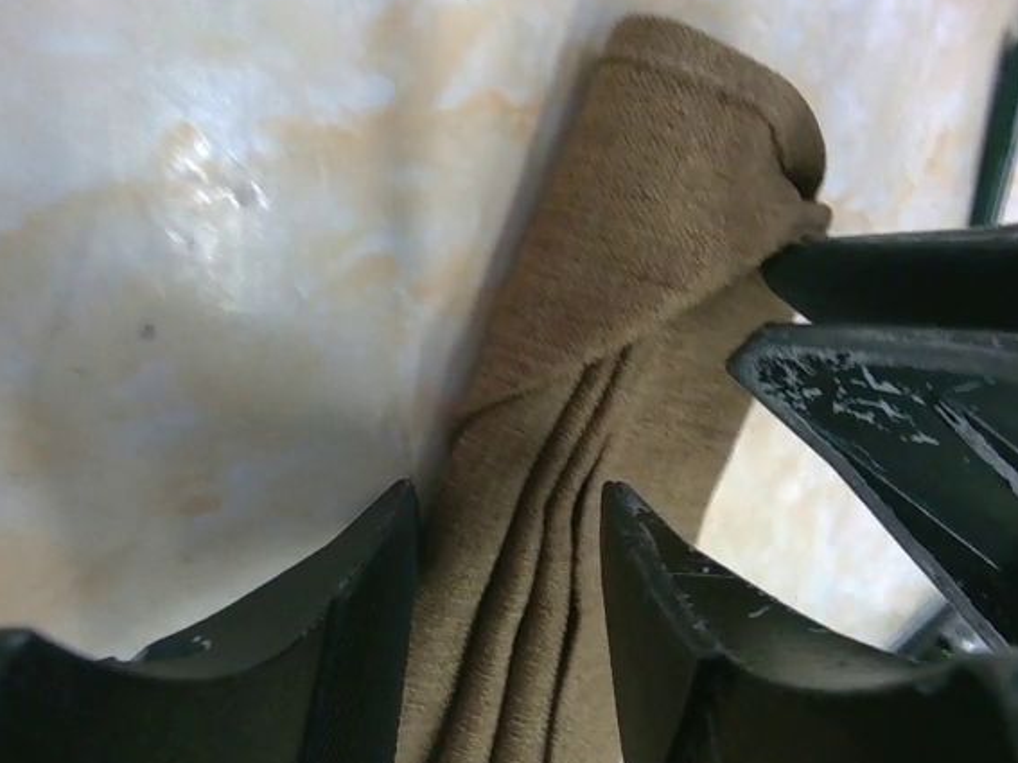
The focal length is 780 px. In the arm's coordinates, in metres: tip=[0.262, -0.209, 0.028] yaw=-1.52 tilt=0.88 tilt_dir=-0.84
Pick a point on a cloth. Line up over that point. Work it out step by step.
Cloth: at (604, 401)
Where the gripper would land: (500, 499)
Error right in the picture ≈ 0.025 m
Error up in the picture ≈ 0.015 m
Picture right, in the arm's axes = (cos(yaw), sin(yaw)) = (cos(-1.52), sin(-1.52)) = (0.051, -0.999)
Picture up, in the arm's axes = (-sin(yaw), cos(yaw)) = (0.999, 0.051)
Move = error right × picture right + error up × picture up = 0.025 × (0.051, -0.999) + 0.015 × (0.999, 0.051) = (0.016, -0.024) m
Target = tip + move = (0.262, -0.209) + (0.016, -0.024) = (0.278, -0.233) m
Distance to move = √(0.016² + (-0.024)²) = 0.029 m
Lined up already (within 0.02 m)? 0.029 ≥ 0.02, so no
